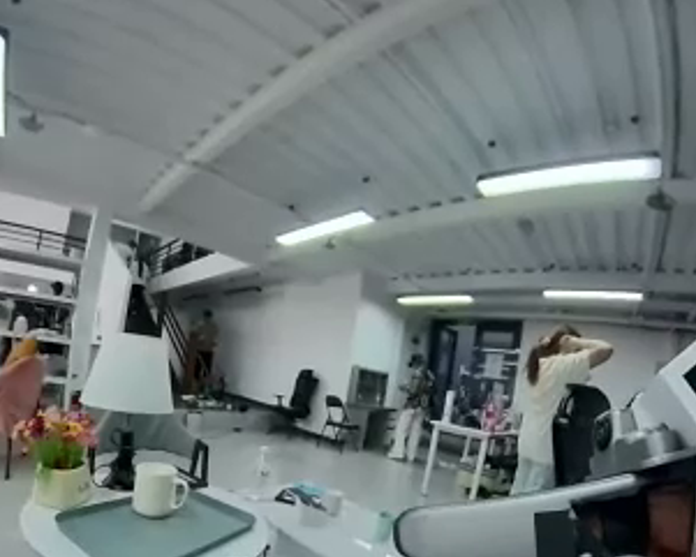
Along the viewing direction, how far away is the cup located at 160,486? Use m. Around 0.490 m.
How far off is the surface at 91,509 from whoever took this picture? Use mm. Around 418 mm.
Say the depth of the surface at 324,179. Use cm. Around 356.2 cm.
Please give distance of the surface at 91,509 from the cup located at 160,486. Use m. Around 0.145 m.
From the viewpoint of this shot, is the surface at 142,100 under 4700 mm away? Yes.
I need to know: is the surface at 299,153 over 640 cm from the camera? No.
